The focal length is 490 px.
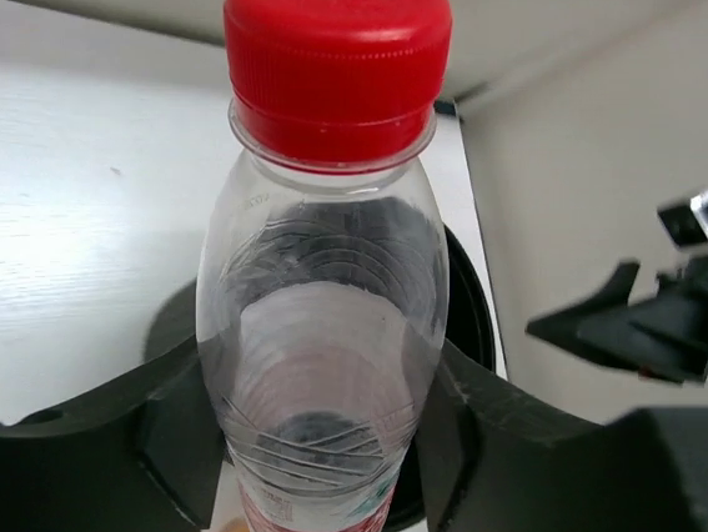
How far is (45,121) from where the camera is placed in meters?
0.464

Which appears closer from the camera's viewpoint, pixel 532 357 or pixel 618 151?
pixel 618 151

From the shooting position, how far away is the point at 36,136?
458mm

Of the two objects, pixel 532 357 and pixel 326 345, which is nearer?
pixel 326 345

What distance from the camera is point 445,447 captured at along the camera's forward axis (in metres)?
0.094

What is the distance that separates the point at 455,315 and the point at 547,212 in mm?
504

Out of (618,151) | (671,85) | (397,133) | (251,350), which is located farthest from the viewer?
(618,151)

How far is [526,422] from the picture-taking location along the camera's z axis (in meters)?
0.072

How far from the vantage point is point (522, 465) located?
5.4 cm

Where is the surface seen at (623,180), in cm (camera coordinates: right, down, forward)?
(39.7, -12.6, 73.0)

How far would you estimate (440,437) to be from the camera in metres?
0.100

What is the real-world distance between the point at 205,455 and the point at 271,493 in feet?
0.060

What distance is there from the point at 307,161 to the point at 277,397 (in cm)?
4.8

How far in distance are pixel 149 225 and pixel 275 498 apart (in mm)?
453

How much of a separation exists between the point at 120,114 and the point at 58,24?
10.2 cm

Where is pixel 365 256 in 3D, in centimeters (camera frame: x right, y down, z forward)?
(0.2, -0.2, 8.8)

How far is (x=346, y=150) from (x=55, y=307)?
468 mm

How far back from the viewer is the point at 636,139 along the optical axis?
71.1 cm

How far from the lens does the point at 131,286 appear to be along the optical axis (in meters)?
0.491

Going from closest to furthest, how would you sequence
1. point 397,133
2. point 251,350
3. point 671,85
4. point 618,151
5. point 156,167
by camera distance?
point 397,133, point 251,350, point 156,167, point 671,85, point 618,151

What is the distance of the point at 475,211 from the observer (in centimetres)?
86.4

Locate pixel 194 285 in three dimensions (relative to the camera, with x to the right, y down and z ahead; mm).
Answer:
(-175, 21, 531)

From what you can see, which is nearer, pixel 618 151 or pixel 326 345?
pixel 326 345
